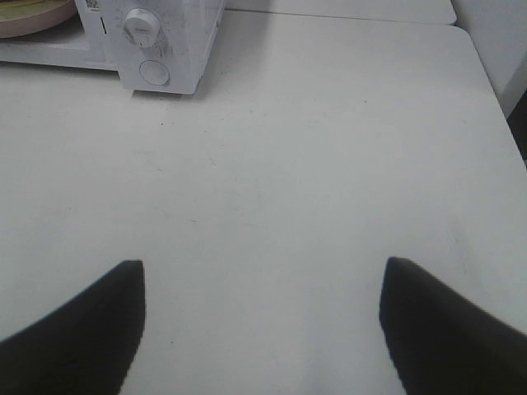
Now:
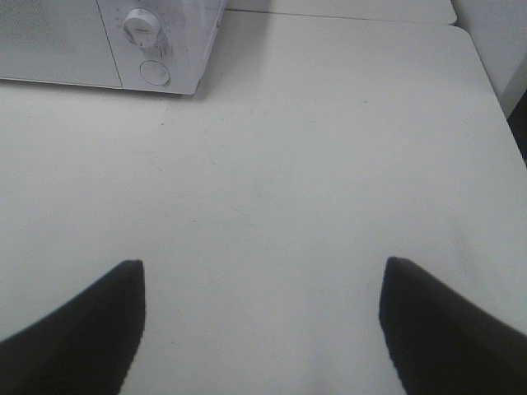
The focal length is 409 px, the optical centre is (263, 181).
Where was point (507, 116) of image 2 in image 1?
[507, 116]
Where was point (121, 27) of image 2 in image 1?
[121, 27]
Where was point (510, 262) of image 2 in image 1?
[509, 263]
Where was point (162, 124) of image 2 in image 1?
[162, 124]
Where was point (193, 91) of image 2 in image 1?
[192, 91]
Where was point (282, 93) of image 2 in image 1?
[282, 93]
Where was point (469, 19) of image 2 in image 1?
[469, 19]
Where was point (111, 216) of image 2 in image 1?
[111, 216]
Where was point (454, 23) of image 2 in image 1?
[453, 23]
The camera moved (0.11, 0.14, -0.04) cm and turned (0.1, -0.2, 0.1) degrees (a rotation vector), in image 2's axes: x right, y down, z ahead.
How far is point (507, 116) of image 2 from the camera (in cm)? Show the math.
Same point in image 1: (507, 116)
Lens distortion: small
Without the rotation = (507, 116) rotated by (-0.1, 0.2, -0.1) degrees = (509, 116)
Shift in x = 509 - 507 = 2 px, too small to triangulate
Estimated depth ~ 58.6 cm
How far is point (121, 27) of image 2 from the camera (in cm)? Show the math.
Same point in image 1: (121, 27)
Lens distortion: small
Without the rotation = (121, 27) rotated by (-0.1, 0.2, -0.1) degrees = (122, 28)
Shift in x = 122 - 121 = 1 px, too small to triangulate
Estimated depth ~ 45.9 cm
